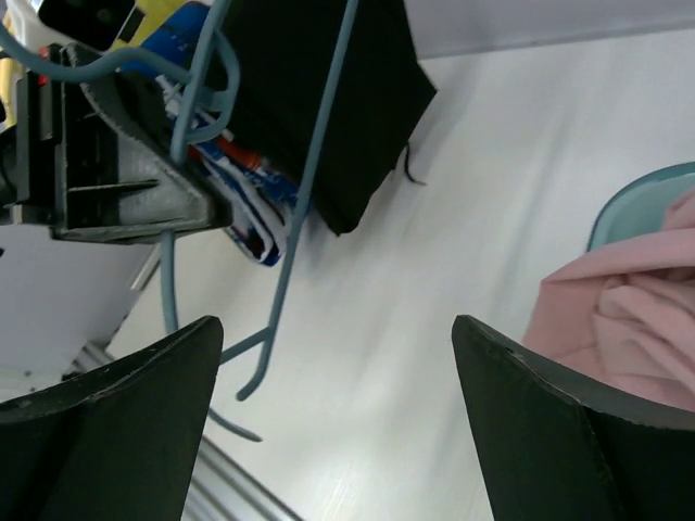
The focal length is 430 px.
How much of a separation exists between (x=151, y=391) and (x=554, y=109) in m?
0.598

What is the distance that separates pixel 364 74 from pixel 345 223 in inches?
6.81

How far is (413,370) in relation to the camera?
0.475 meters

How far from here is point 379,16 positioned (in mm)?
487

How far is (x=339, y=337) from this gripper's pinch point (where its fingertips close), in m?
0.407

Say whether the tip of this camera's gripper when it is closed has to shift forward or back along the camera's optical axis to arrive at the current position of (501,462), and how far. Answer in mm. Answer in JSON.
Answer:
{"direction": "back", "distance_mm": 44}

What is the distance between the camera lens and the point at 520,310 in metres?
0.445

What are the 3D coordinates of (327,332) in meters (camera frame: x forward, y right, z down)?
(0.561, -0.026, 0.090)

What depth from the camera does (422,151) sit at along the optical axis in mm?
633

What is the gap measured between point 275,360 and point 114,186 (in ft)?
1.344

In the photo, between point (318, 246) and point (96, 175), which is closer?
point (96, 175)

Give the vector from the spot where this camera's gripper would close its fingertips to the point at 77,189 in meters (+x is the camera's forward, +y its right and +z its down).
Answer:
(0.065, -0.133, -0.058)

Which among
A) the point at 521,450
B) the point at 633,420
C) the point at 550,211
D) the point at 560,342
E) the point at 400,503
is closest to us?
the point at 633,420

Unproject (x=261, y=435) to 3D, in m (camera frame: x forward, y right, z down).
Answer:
(0.536, -0.109, 0.217)

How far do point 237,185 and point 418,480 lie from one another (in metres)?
0.395

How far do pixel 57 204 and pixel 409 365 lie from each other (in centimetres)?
37.2

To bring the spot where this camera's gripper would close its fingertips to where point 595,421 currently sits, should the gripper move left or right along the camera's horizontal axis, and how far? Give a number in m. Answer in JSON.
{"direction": "right", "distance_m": 0.042}

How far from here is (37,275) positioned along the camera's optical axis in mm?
762

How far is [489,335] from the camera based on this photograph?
4.65 inches

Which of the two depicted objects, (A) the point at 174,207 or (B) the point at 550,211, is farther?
(B) the point at 550,211

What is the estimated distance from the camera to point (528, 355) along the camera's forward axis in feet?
0.341

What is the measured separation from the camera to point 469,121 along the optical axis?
61.6 centimetres

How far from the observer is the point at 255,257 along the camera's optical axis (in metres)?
0.576

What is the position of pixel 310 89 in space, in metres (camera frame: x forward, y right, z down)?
(0.444, -0.039, -0.183)

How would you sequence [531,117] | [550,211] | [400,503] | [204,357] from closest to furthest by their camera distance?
[204,357] < [400,503] < [550,211] < [531,117]

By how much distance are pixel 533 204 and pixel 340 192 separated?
22.7 centimetres

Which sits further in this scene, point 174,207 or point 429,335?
point 429,335
